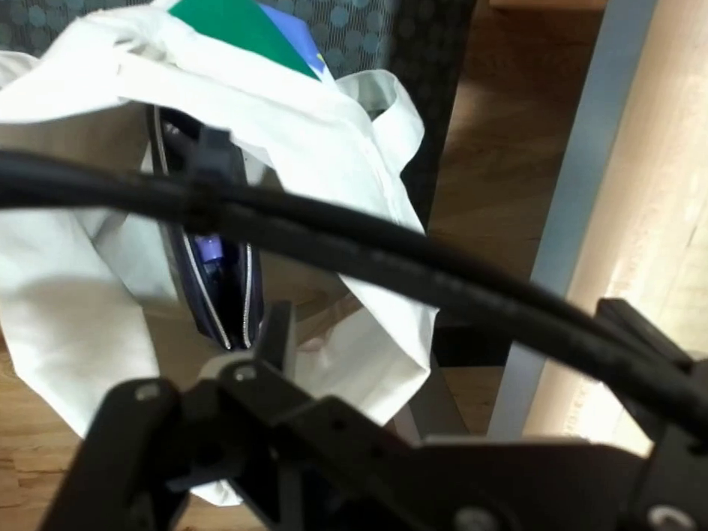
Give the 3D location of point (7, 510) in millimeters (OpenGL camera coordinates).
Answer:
(-779, -552, -1222)

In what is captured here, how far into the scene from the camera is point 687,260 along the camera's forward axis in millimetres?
210

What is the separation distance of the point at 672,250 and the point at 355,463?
175 mm

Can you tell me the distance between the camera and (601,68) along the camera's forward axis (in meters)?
0.241

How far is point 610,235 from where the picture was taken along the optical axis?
21.2 cm

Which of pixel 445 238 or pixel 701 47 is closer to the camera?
pixel 701 47

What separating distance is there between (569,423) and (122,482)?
8.13 inches

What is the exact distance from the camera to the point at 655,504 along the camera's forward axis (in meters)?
0.072

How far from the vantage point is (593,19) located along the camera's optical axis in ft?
3.036

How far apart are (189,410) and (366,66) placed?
385 mm

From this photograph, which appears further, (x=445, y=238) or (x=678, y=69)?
(x=445, y=238)

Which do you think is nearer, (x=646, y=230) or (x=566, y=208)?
(x=646, y=230)

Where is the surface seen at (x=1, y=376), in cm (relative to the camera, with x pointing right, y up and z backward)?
(-69.9, -22.1, -107.8)

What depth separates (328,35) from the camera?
0.428 metres

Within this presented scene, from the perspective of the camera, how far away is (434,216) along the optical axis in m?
1.029

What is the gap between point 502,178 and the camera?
101.2cm

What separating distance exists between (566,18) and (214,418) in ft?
3.267

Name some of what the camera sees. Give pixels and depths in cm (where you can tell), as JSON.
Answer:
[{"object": "white cloth bag", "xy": [62, 318]}, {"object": "chair", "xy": [348, 34], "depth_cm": 43.0}, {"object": "small bag", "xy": [226, 301]}]
